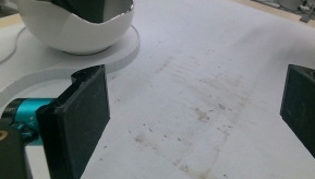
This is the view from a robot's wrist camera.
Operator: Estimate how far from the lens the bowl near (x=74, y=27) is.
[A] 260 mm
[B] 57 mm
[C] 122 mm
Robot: A
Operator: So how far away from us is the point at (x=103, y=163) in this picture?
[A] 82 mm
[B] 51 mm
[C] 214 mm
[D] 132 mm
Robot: C
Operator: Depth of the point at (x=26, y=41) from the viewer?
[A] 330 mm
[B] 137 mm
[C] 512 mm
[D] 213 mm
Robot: A
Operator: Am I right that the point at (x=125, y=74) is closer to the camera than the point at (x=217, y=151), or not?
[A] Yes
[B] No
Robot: B
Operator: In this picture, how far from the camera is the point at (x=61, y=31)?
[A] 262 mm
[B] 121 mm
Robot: A
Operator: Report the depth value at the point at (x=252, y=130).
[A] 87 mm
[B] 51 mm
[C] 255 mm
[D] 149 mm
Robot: C
